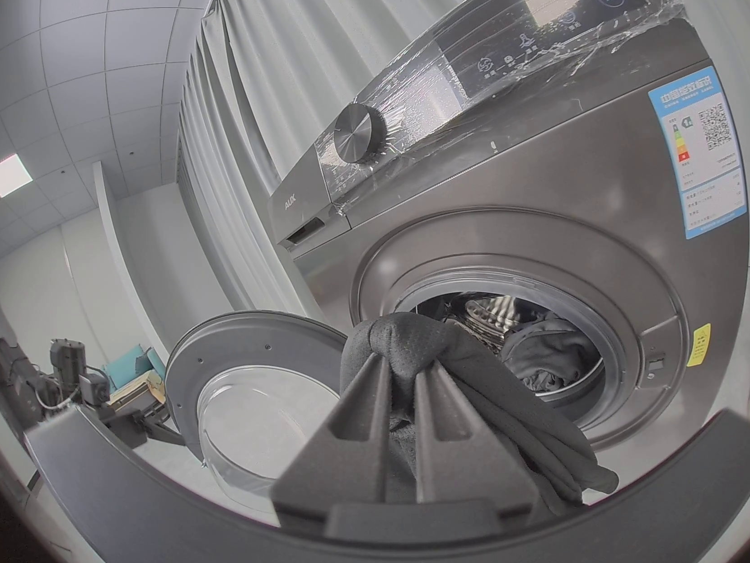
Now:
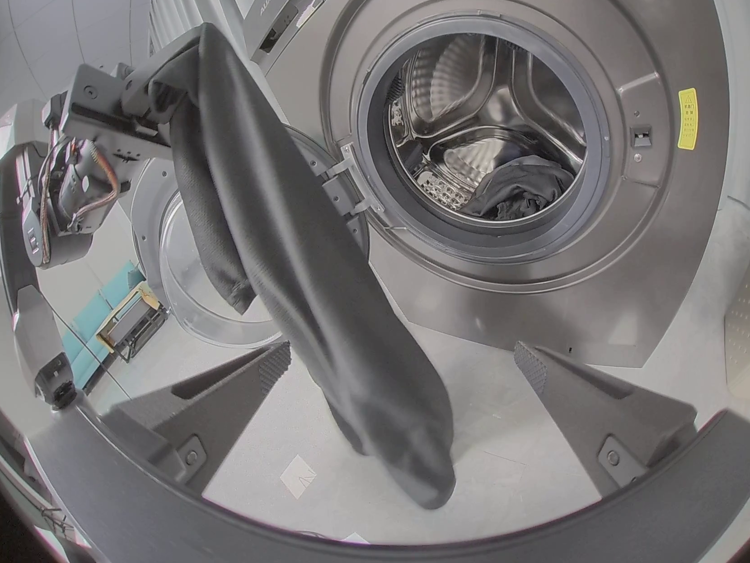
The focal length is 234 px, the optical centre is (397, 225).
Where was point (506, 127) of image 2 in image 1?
hidden
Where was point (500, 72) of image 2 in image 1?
hidden
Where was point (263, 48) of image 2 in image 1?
[291, 239]
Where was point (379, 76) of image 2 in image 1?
[411, 306]
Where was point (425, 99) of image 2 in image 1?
hidden
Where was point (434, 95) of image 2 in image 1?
hidden
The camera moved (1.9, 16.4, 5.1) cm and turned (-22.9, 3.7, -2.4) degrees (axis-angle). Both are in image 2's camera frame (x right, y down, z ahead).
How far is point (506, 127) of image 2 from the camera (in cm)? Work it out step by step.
Same point in image 1: hidden, so can't triangulate
Depth ≈ 47.5 cm
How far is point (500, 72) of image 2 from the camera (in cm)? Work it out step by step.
Same point in image 1: hidden, so can't triangulate
Depth ≈ 40.1 cm
